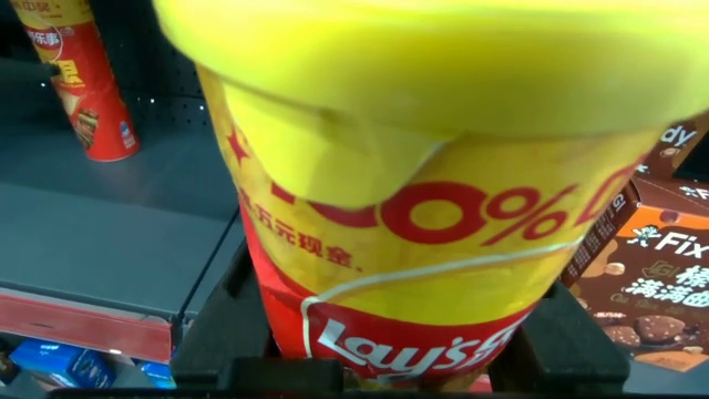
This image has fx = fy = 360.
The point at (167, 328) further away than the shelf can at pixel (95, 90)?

no

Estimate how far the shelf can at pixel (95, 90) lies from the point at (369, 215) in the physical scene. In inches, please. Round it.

18 inches

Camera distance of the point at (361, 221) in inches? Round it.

2 inches

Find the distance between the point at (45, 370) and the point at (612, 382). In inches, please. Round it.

29 inches

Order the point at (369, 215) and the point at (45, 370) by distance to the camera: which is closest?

the point at (369, 215)

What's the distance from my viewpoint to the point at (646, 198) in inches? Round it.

8 inches

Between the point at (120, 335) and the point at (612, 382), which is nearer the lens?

the point at (612, 382)

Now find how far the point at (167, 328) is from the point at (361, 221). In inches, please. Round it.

12 inches

